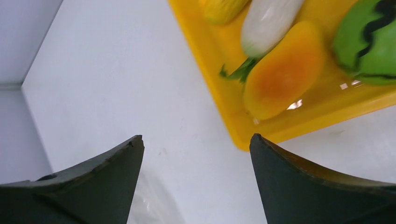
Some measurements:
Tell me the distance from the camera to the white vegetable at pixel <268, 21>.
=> The white vegetable at pixel <268, 21> sits about 22.4 cm away.
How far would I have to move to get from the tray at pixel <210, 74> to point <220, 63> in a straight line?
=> Looks like 3.7 cm.
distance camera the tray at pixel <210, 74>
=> The depth is 25.9 cm.
